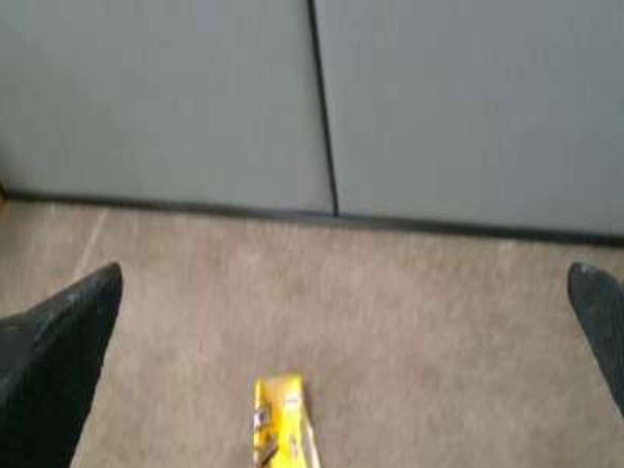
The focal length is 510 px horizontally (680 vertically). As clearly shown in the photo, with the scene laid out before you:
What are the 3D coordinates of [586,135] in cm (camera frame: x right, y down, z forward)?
(28.0, -7.5, 52.9)

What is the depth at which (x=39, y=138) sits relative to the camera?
2.439ft

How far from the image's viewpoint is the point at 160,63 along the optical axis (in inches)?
23.84

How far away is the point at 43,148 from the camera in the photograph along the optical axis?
0.754m

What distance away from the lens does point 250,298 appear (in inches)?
26.40

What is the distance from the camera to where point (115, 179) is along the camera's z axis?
2.493 feet

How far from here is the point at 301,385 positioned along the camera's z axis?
57.3 cm

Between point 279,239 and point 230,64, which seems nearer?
point 230,64

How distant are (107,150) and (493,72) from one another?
51.7 cm

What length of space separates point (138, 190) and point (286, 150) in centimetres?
25.8

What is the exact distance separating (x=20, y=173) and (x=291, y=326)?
19.61 inches

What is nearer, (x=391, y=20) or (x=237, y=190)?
(x=391, y=20)

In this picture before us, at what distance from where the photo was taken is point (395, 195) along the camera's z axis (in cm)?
65.1

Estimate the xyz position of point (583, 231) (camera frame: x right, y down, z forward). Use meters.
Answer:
(0.322, -0.002, 0.611)

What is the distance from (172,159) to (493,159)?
415mm

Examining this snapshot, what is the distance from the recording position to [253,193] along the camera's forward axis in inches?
27.91

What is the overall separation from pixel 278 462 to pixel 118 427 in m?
0.208

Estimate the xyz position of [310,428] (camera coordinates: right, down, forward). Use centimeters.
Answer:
(-0.1, 16.2, 55.7)

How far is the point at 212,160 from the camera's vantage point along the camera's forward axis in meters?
0.685

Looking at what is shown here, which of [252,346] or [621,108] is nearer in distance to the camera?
[621,108]

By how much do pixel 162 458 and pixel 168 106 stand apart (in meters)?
0.323
